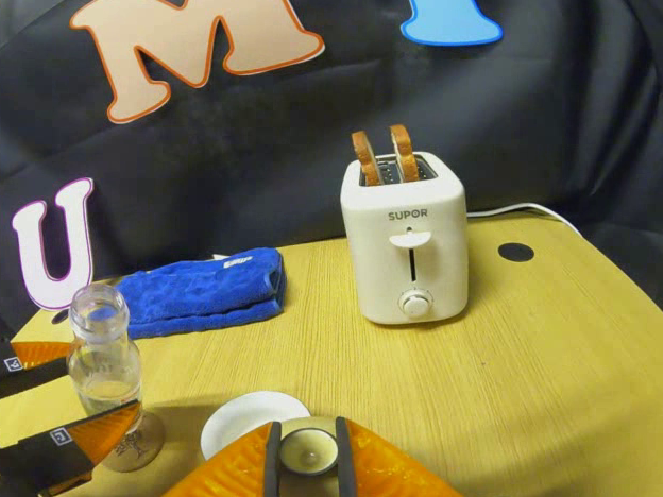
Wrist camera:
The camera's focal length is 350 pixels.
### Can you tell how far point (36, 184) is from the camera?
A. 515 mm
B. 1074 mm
A

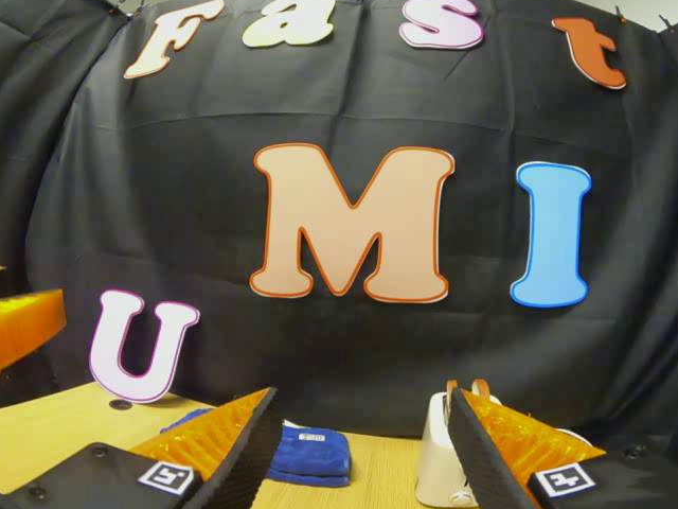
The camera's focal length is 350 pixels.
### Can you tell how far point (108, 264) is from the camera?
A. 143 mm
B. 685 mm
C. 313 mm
B

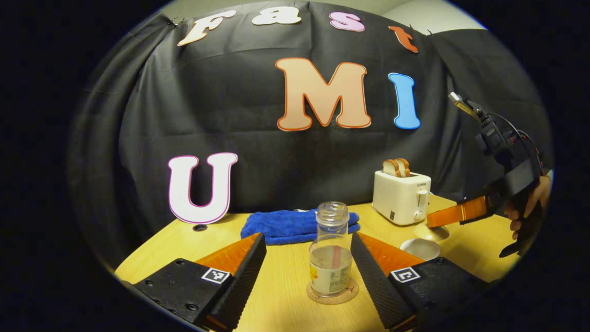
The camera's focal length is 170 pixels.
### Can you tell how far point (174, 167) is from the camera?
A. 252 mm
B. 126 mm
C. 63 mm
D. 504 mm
D

